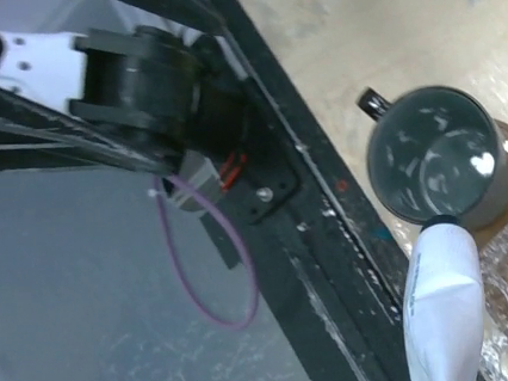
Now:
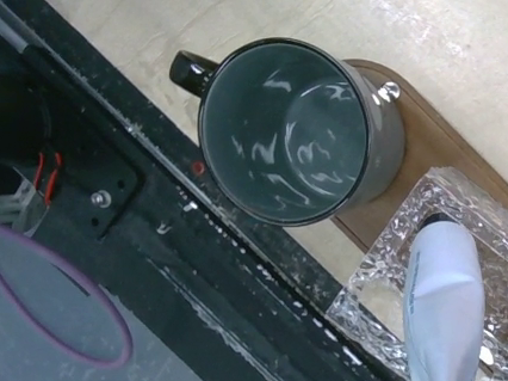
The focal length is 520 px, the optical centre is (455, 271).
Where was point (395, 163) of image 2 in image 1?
[506, 199]
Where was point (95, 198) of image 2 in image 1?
[260, 193]
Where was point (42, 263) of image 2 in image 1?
[203, 237]
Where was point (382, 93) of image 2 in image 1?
[507, 146]
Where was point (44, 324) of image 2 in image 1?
[188, 286]
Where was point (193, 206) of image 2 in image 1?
[331, 213]
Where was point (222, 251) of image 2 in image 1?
[344, 253]
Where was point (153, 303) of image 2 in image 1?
[277, 285]
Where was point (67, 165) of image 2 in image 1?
[248, 164]
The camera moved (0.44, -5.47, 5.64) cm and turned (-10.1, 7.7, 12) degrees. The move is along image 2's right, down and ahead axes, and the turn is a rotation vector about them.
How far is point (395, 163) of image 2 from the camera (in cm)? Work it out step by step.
In image 1: (506, 199)
Lens distortion: small
Corrected for the turn = (506, 199) rotated by (10.1, -7.7, -12) degrees = (410, 101)
Parallax in y = 101 - 163 = -62 px
Pixels from centre = 101 - 271 = -170 px
Depth = (focal length × move down - pixels from centre × move ahead) / parallax = (520 × (-5.47) - (-170) × 5.64) / (-62) = (-2844.4 - (-958.8)) / (-62) = -1885.6 / (-62) = 30.4 cm
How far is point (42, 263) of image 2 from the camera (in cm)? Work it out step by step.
In image 1: (203, 237)
Lens distortion: too large to triangulate
Estimated depth ≈ 42.0 cm
